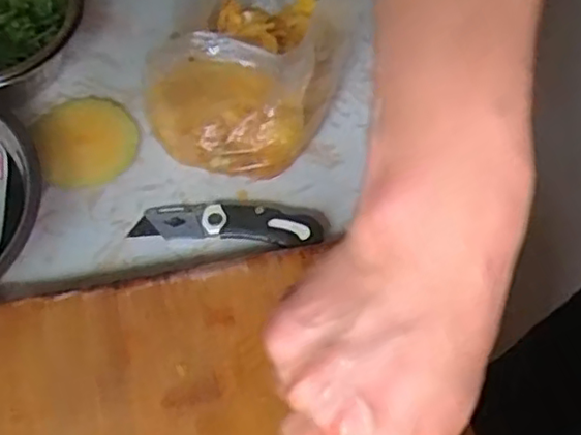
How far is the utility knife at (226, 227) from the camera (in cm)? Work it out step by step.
Edge pixels: (142, 216), (325, 228)
Physical size across the view ≈ 13.8 cm
Apparent size = √((325 - 142)² + (228 - 216)²) = 183 px
Focal length ≈ 670 px
Depth = focal length · physical size / apparent size = 670 · 13.8 / 183 = 50.5 cm
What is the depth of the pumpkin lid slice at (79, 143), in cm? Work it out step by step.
Edge pixels: (34, 141), (140, 141)
Physical size across the view ≈ 8.7 cm
Apparent size = 140 - 34 = 106 px
Depth = focal length · physical size / apparent size = 670 · 8.7 / 106 = 55.0 cm
